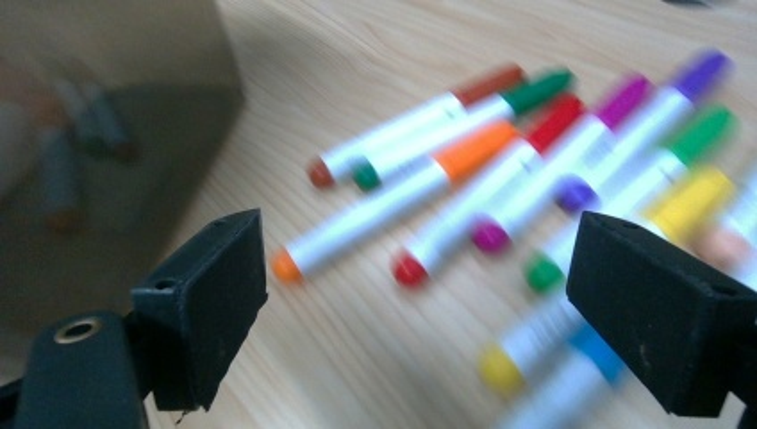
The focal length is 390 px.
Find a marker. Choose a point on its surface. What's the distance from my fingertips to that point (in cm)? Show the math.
Where the fingertips would meet: pixel (408, 236), depth ≈ 11.2 cm
Marker: pixel (445, 108), depth ≈ 20.7 cm
Forward = object depth - fingertip depth = 20.7 - 11.2 = 9.5 cm
Right of the fingertips ≈ 2.7 cm
Down from the fingertips ≈ -6.3 cm
Straight-line distance = √(forward² + right² + down²) = √(9.5² + 2.7² + (-6.3)²) = 11.7 cm
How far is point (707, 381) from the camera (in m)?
0.061
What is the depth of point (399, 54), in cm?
26.6
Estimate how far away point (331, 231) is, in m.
0.171
